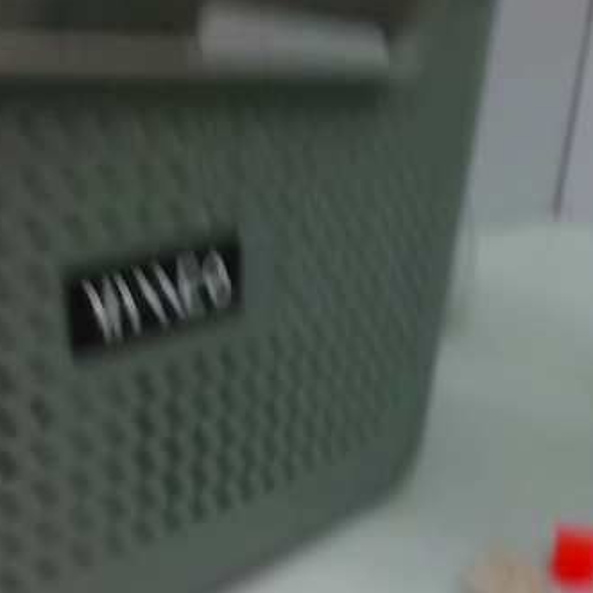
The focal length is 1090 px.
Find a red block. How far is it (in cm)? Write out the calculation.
Pixel: (577, 541)
Edge pixels: (572, 584), (580, 525)
Span in pixels = √((580 − 572)² + (584 − 525)²) = 60 px
Real span ≈ 2.1 cm
Distance from the camera = focal length × real span / span in pixels = 1090 × 2.1 / 60 = 38.1 cm
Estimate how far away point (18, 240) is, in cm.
24.2
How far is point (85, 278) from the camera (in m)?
0.258
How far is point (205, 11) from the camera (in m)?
0.485
